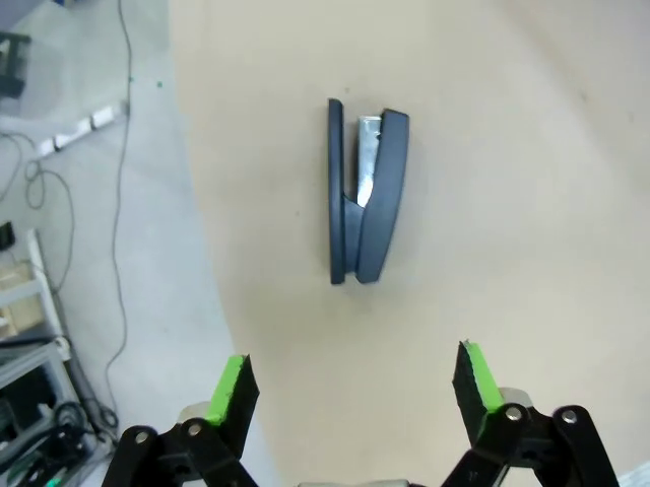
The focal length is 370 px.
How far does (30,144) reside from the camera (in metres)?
1.23

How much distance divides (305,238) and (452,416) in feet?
0.64

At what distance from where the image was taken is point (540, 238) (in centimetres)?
25.0

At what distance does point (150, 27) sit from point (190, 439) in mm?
1489

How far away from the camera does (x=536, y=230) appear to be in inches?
9.83

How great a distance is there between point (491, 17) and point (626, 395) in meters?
0.38

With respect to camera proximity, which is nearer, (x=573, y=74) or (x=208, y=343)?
(x=573, y=74)

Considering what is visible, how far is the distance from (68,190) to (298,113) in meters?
1.44

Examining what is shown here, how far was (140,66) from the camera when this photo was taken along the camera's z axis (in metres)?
1.14

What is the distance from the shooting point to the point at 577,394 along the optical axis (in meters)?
0.27

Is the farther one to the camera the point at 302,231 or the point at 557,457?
the point at 302,231

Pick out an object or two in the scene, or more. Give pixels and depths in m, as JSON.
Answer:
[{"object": "stapler", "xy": [366, 198], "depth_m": 0.231}]

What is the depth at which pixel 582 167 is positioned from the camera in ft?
0.78

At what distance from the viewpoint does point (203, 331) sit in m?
1.27

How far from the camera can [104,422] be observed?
55.78 inches

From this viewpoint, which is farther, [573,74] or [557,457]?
[573,74]

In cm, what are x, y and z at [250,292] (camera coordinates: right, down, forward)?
(-5.8, 3.4, 27.6)

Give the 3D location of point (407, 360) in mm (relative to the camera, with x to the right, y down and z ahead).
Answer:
(64, 87, 274)
